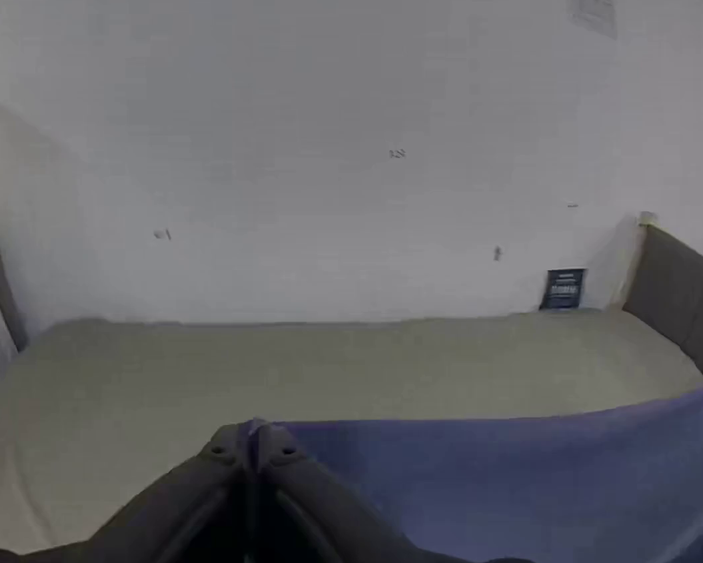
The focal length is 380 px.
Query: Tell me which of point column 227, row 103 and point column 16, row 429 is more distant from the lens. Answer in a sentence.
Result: In this photo, of point column 227, row 103 and point column 16, row 429, the more distant one is point column 227, row 103.
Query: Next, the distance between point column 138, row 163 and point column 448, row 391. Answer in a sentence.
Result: The Euclidean distance from point column 138, row 163 to point column 448, row 391 measures 96.3 cm.
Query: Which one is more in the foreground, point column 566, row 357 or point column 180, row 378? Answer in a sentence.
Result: Comparing point column 566, row 357 and point column 180, row 378, the smaller distance from the camera belongs to point column 180, row 378.
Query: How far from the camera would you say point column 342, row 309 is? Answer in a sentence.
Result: The range from the camera to point column 342, row 309 is 112.1 cm.
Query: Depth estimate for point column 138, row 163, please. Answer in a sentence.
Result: Seen from the camera, point column 138, row 163 lies at a depth of 85.1 cm.
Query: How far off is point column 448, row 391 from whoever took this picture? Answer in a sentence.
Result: Seen from the camera, point column 448, row 391 lies at a depth of 84.3 cm.
